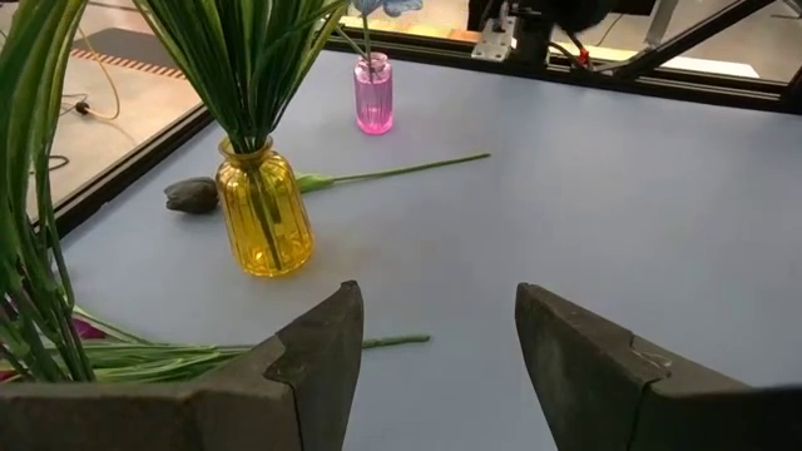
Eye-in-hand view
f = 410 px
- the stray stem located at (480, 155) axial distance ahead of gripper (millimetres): 366
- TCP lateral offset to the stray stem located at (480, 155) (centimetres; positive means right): 7.5
